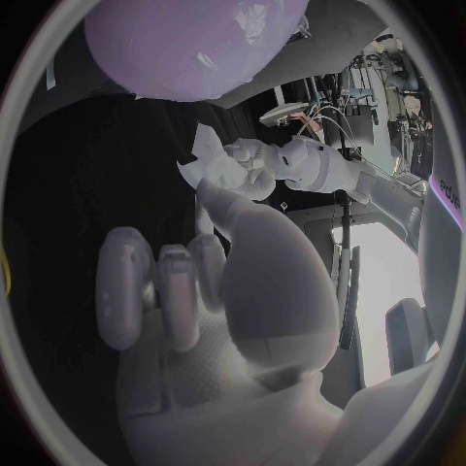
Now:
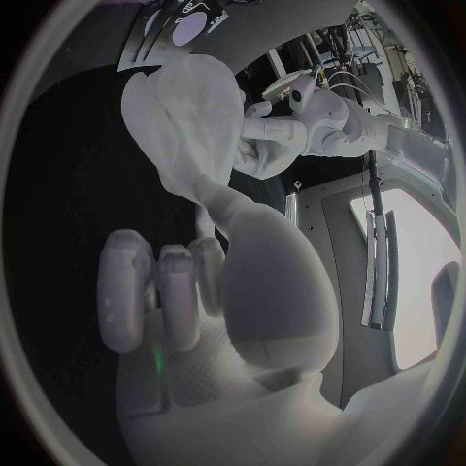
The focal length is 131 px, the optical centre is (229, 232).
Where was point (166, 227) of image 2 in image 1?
[158, 231]
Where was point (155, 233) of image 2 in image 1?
[148, 234]
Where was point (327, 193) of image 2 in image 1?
[311, 218]
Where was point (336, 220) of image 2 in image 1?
[316, 245]
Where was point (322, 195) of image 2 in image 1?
[306, 219]
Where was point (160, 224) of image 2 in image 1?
[153, 227]
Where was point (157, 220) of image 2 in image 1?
[151, 224]
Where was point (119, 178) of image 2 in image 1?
[122, 180]
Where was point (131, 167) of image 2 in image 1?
[133, 172]
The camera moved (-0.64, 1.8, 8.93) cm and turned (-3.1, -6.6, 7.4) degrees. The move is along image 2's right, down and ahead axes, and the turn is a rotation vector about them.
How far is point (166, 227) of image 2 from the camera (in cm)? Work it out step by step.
In image 1: (158, 231)
Lens distortion: too large to triangulate
Depth by eye ≈ 49.5 cm
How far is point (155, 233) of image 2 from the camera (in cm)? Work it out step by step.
In image 1: (148, 234)
Lens distortion: too large to triangulate
Depth by eye ≈ 45.1 cm
